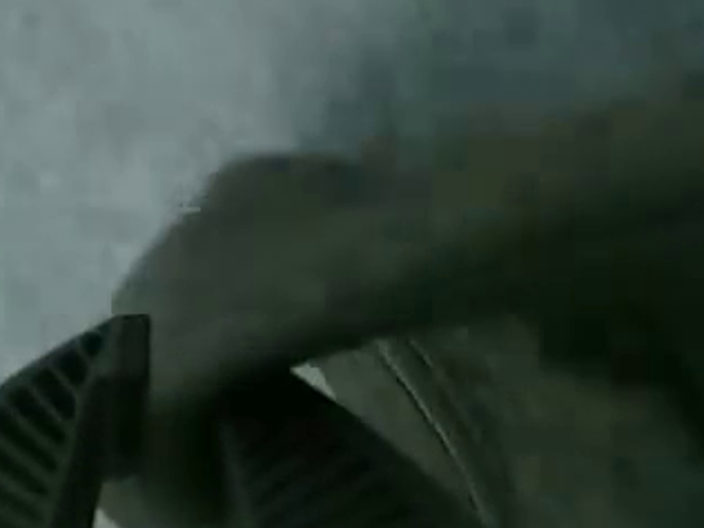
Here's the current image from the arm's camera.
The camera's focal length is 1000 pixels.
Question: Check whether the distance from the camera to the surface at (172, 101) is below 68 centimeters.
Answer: yep

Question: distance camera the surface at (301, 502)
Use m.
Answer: Roughly 0.101 meters.

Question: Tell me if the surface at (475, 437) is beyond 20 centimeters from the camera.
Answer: yep

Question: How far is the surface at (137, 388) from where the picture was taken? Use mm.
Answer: Estimated at 122 millimeters.

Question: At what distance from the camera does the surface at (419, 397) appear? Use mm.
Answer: 239 millimeters.

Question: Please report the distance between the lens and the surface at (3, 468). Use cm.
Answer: The camera is 10.1 centimeters from the surface at (3, 468).

